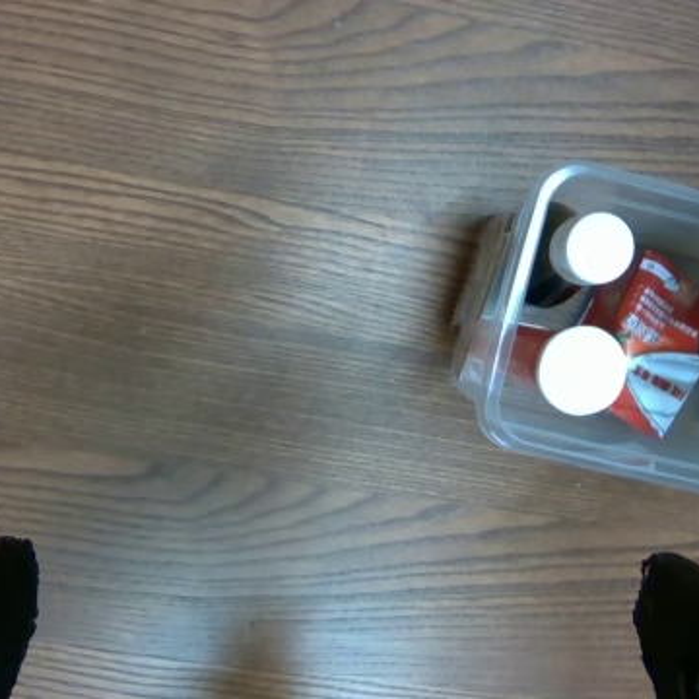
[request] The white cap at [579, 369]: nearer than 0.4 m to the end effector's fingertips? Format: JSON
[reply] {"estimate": true}
